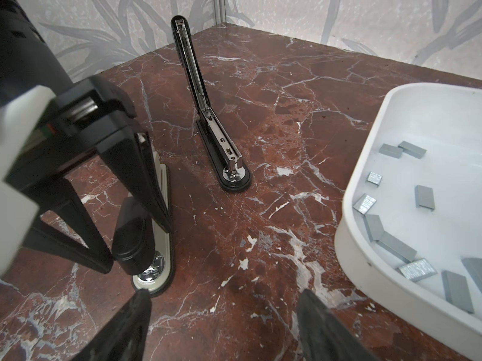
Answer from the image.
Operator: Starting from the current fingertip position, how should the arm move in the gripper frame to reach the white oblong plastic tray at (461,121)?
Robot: 10.9 inches right / 1.6 inches up / 6.7 inches forward
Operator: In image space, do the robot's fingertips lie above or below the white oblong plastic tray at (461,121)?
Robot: below
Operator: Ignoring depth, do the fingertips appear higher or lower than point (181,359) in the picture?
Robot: higher
